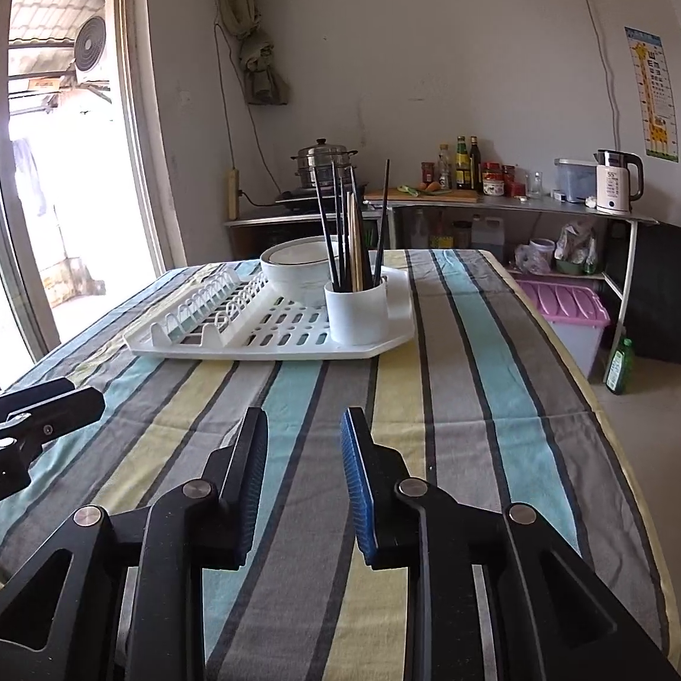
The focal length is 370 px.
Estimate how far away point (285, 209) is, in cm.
159.5
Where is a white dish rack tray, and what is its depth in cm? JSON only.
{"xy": [285, 329], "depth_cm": 45.9}
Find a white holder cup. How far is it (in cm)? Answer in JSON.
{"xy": [357, 316], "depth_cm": 37.5}
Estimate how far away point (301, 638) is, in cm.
13.8
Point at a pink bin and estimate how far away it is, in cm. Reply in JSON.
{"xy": [574, 311], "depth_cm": 112.7}
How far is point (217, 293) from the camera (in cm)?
59.1
